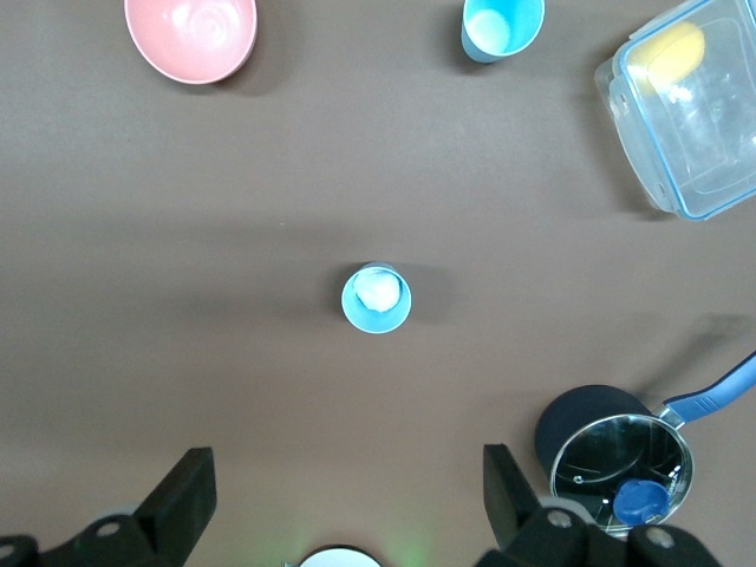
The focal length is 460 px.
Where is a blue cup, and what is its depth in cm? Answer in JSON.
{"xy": [500, 28], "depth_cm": 50.6}
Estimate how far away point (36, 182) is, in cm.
56.3
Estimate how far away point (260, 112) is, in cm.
53.7
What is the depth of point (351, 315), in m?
0.537
